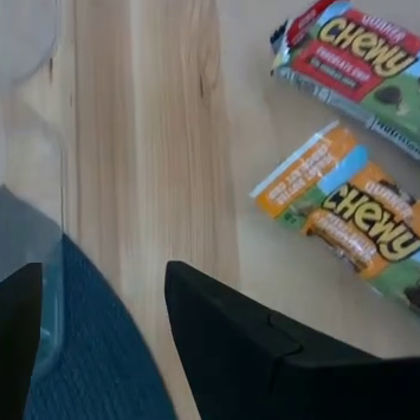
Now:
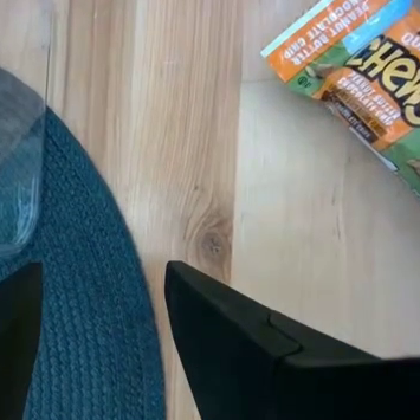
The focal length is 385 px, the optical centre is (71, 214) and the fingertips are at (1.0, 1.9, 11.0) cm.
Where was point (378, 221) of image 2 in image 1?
[376, 337]
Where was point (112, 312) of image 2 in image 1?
out of view
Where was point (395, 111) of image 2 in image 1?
[371, 248]
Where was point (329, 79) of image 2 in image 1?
[311, 219]
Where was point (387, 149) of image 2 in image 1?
[371, 280]
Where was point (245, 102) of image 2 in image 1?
[242, 231]
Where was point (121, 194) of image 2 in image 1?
[138, 314]
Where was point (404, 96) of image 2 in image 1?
[376, 235]
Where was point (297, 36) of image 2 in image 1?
[278, 180]
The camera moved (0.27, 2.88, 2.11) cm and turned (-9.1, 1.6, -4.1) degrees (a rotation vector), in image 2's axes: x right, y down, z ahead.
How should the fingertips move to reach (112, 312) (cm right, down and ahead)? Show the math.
Same point in image 1: out of view, so can't triangulate
Estimated depth ~ 16.0 cm
Right of the camera = (x - centre x) * depth / focal length = (112 - 71) * 16.0 / 385 = 1.7 cm
Down from the camera = (y - centre y) * depth / focal length = (312 - 214) * 16.0 / 385 = 4.1 cm
From the fingertips = (right, down, depth) - fingertips = (1.7, 4.1, 16.0) - (1.0, 1.9, 11.0) = (0.7, 2.2, 5.0) cm
Would the fingertips close on that exact spot? no
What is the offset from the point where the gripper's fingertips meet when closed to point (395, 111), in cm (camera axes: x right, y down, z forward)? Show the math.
Same point in image 1: (371, 248)
Lens distortion: small
With the camera's turn undone = (371, 248) rotated by (9.1, -1.6, 4.1) degrees = (352, 207)
Shift in y = 207 - 111 = 96 px
Pixels from centre = 207 - 214 = -7 px
Depth = (focal length * move down - pixels from centre * move ahead) / shift = (385 * 2.88 - (-7) * 2.11) / 96 = (1108.8 - (-14.77)) / 96 = 1123.57 / 96 = 11.7 cm
Right of the camera ~ 10.0 cm
Down from the camera ~ -3.2 cm
From the fingertips = (right, down, depth) - fingertips = (10.0, -3.2, 11.7) - (1.0, 1.9, 11.0) = (9.0, -5.1, 0.7) cm
Would the fingertips close on that exact spot? no
